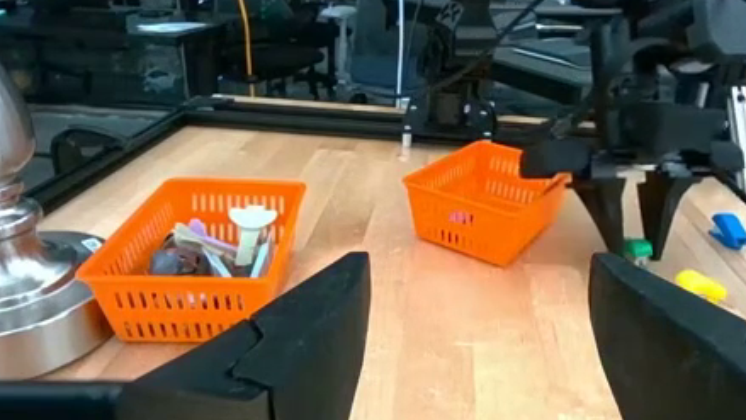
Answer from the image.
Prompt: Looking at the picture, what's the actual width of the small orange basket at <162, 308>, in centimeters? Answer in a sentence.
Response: The width of the small orange basket at <162, 308> is 12.0 cm.

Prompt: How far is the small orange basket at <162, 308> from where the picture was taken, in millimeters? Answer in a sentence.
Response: The range from the camera to the small orange basket at <162, 308> is 332 mm.

